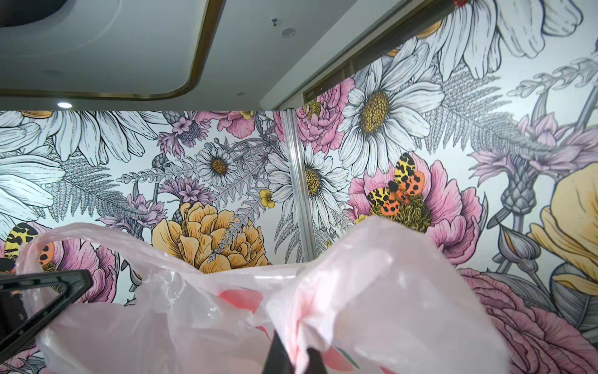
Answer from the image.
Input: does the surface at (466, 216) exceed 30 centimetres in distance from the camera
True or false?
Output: True.
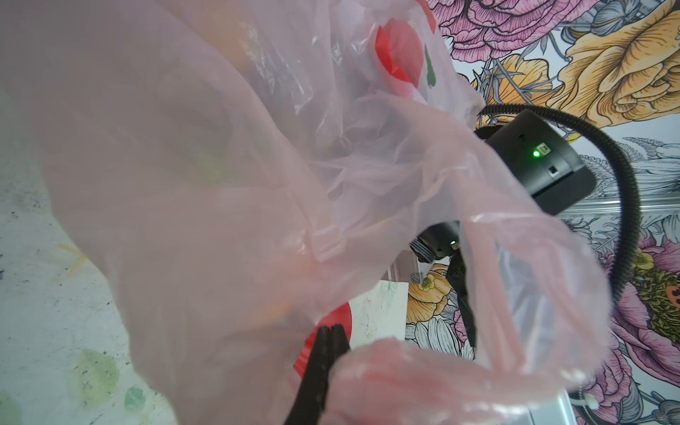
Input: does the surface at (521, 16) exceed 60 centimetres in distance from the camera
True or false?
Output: False.
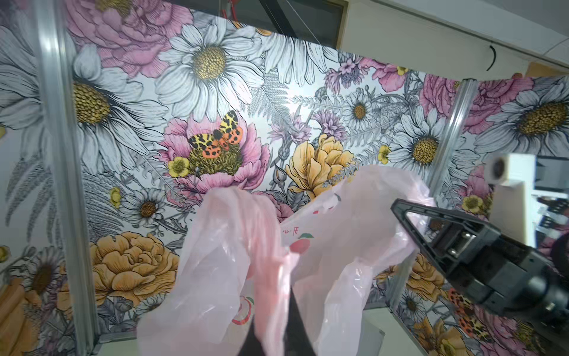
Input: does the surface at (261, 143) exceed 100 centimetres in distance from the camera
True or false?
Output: False.
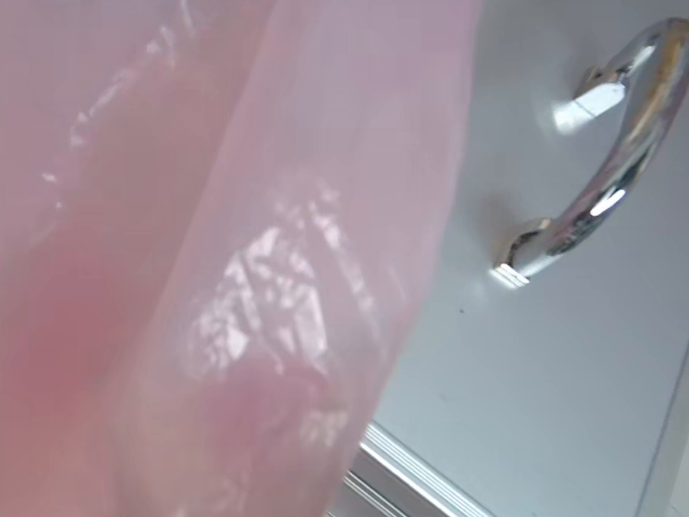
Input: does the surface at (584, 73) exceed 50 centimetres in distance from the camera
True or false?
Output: False.
